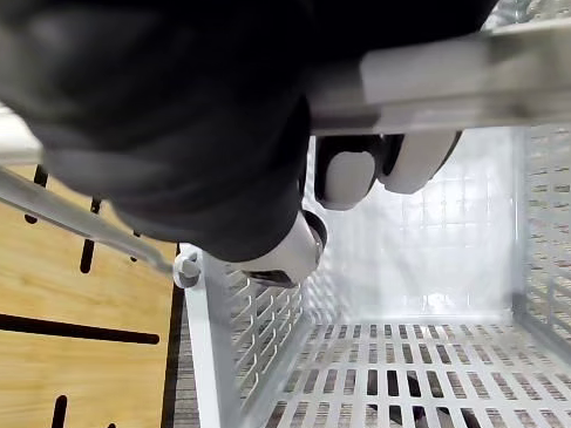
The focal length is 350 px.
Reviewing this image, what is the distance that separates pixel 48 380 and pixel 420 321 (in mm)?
463

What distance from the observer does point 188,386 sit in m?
0.669

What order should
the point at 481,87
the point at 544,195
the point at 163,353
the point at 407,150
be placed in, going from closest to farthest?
1. the point at 481,87
2. the point at 407,150
3. the point at 544,195
4. the point at 163,353

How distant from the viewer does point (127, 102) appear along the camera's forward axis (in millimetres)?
48

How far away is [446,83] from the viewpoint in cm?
7.0

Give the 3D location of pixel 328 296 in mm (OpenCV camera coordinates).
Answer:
(48, 92, 392)

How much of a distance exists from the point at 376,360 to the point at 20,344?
415 millimetres

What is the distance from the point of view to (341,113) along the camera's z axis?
7.7cm

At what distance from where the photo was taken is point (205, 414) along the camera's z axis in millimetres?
233

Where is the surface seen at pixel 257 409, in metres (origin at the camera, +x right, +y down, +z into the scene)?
(-0.022, 0.150, 0.266)

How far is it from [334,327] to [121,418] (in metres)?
0.407

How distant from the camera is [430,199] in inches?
13.94

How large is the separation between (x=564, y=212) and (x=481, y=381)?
14.7 centimetres

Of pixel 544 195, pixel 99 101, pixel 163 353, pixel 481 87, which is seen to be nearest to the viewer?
pixel 99 101

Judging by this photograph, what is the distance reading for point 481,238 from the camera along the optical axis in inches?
14.01

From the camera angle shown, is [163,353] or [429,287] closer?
[429,287]

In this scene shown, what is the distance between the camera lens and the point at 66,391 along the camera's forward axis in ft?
1.514

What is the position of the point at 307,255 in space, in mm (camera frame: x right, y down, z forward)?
(7, 14, 116)

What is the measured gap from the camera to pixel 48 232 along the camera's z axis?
478 millimetres

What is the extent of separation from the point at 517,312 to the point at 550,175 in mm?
139

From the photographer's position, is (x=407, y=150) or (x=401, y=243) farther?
(x=401, y=243)

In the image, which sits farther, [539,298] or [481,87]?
[539,298]

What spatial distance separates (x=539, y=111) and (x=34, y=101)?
3.41 inches
